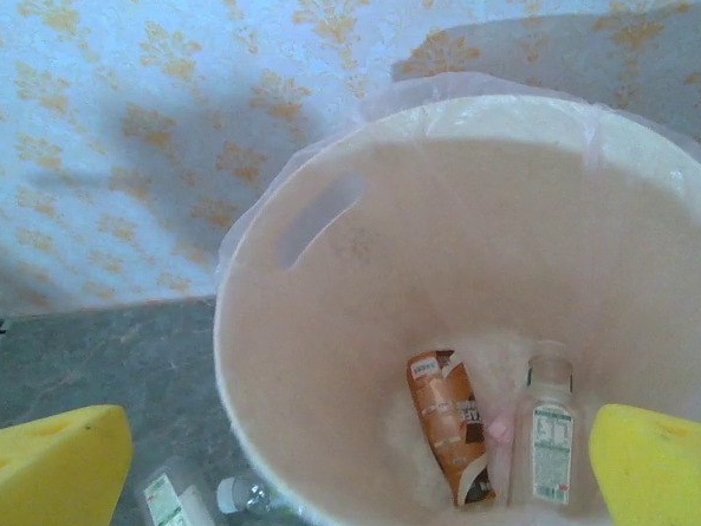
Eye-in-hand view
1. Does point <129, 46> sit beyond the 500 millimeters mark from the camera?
no
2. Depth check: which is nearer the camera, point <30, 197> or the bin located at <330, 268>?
The bin located at <330, 268> is nearer the lens.
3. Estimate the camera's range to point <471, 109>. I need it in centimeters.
Maybe 30.5 centimeters.
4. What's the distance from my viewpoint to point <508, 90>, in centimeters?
Somewhere near 29.1 centimeters.
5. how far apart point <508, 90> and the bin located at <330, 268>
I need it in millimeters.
It comes to 181 millimeters.
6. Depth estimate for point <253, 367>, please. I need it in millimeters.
263 millimeters, roughly.
